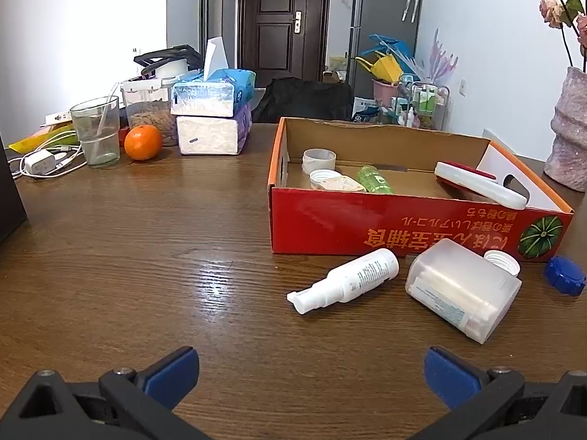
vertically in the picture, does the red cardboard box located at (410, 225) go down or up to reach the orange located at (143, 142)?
Up

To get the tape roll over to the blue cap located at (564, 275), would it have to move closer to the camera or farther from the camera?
Closer

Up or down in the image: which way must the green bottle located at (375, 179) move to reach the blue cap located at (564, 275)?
Down

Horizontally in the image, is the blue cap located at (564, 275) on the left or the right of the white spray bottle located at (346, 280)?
Right

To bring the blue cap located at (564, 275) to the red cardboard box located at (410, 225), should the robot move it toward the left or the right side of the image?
Left

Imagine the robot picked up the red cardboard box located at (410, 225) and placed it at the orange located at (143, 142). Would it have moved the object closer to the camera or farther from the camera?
Farther

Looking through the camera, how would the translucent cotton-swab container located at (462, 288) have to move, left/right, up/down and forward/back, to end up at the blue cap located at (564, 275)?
Right: 15.7 cm, then up: 0.6 cm, then forward: 5.6 cm

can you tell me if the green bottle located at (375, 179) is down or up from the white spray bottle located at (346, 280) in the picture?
Up

